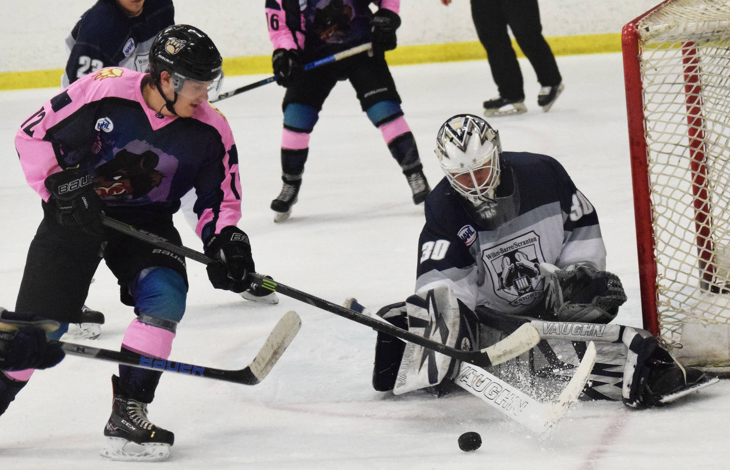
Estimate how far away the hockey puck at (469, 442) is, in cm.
1714.5
